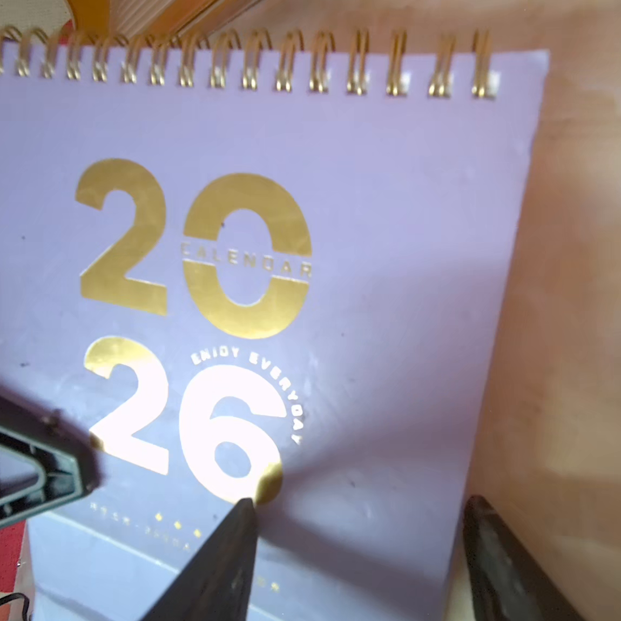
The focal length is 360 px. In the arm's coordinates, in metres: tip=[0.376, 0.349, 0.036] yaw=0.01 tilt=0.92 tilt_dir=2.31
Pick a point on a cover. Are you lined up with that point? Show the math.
Cover: pixel (342, 197)
Going straight down, the gripper lands at: (357, 522)
Gap right in the image ~ 0.018 m, ignoring height (the point only appears left of the landing spot because of the viewpoint)
Gap up in the image ~ 0.070 m
Image right, in the arm's axes = (cos(yaw), sin(yaw)) = (cos(0.01), sin(0.01)) = (1.000, 0.010)
Image up, in the arm's axes = (-sin(yaw), cos(yaw)) = (-0.010, 1.000)
Move = gap right * image right + gap up * image up = 0.018 * (1.000, 0.010) + 0.070 * (-0.010, 1.000) = (0.017, 0.070) m
Goal = tip + move = (0.376, 0.349) + (0.017, 0.070) = (0.393, 0.419) m
Length of the move = sqrt(0.017**2 + 0.070**2) = 0.072 m
Lined up (within 0.02 m)? 0.072 >= 0.02, so no
